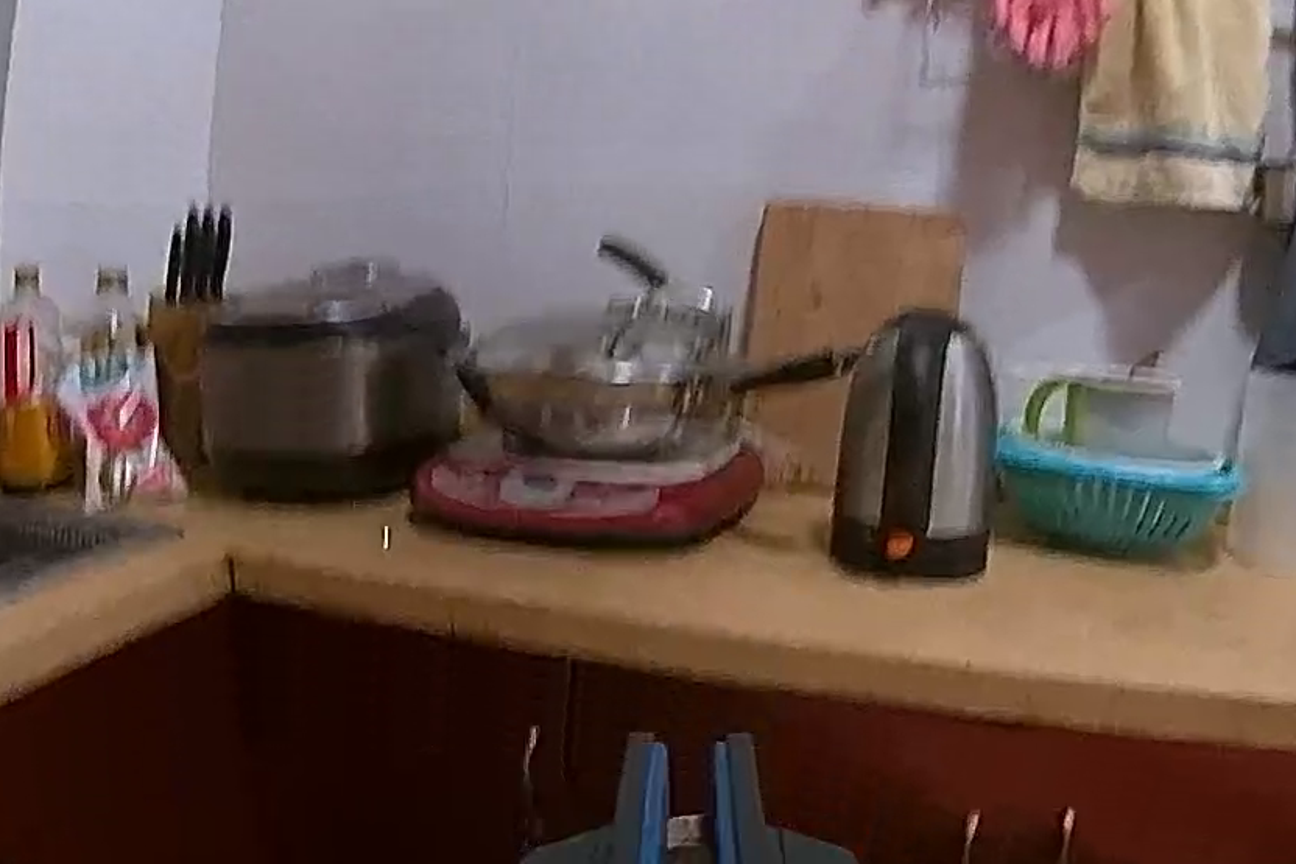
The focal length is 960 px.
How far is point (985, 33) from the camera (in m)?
1.054
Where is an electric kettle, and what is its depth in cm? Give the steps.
Location: (912, 511)
Endpoints: (905, 575), (932, 310)
Size in the image = sqrt((932 - 905)^2 + (575 - 310)^2) = 266 px
Real size: about 22.8 cm
Depth = focal length * real size / size in the image = 960 * 22.8 / 266 = 82.3 cm
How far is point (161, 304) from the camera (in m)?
1.078
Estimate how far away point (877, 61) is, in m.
1.100
